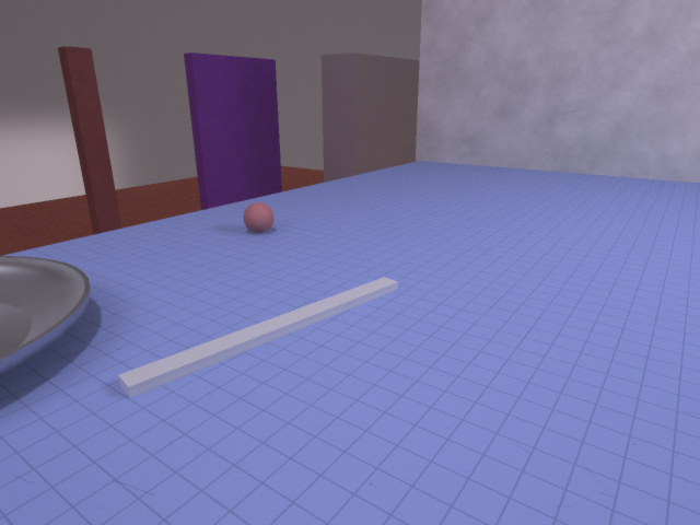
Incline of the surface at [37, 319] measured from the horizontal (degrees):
15
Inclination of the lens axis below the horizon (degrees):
19
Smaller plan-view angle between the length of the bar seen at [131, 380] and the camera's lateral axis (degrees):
43
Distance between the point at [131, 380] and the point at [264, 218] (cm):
28.8
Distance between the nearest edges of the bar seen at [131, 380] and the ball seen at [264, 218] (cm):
18.6
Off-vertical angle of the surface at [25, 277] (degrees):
57
